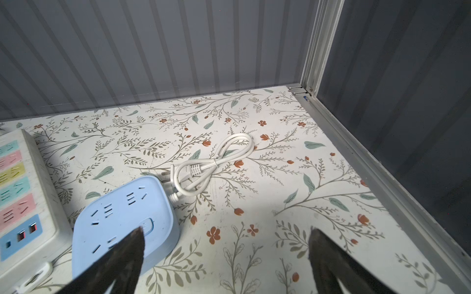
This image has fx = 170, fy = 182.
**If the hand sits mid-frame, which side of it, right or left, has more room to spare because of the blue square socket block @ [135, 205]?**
Right

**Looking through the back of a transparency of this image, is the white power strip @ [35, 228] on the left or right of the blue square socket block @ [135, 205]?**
Right

